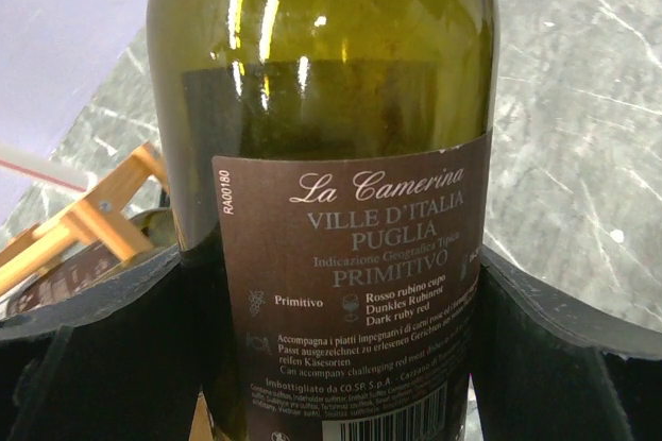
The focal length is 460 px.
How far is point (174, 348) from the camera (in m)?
0.103
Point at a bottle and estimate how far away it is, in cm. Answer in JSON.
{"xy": [323, 32], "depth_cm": 7.5}
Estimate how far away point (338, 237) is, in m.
0.079
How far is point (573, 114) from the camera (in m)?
0.419
